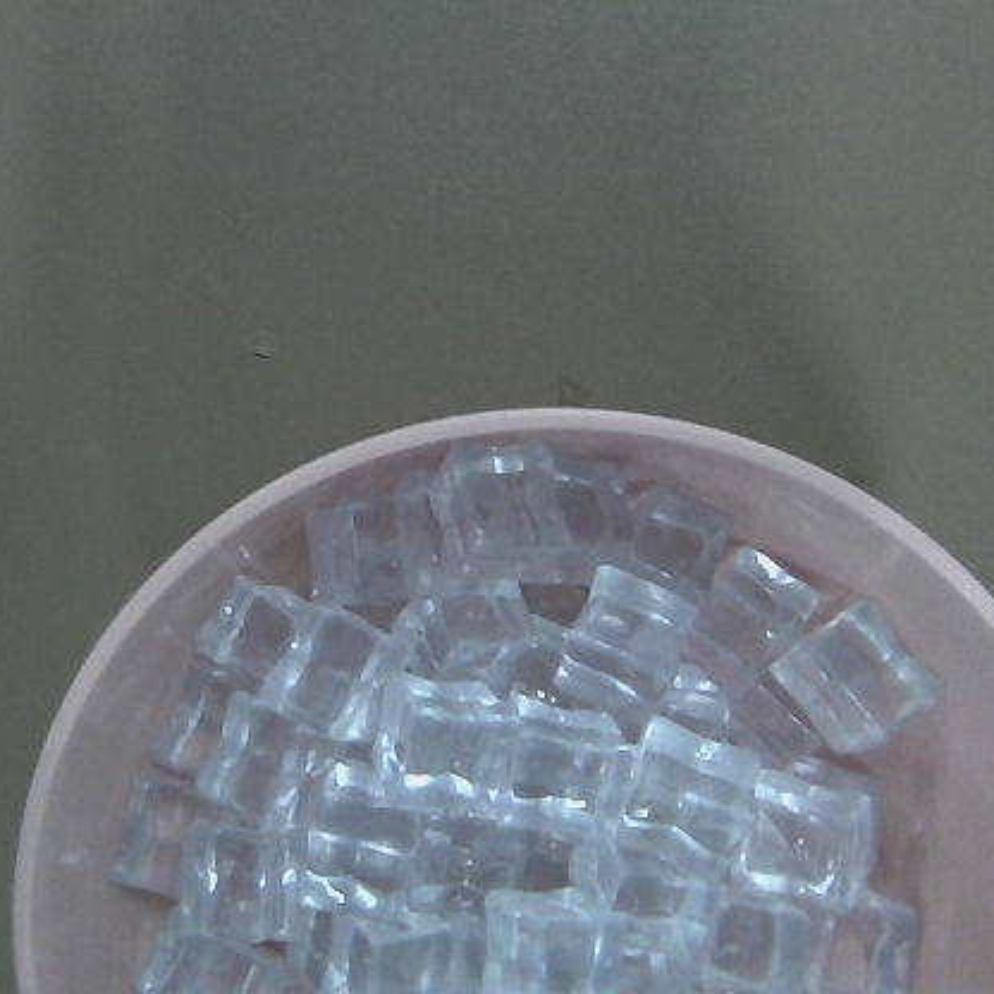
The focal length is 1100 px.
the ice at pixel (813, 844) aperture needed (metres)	0.027
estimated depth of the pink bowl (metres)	0.216
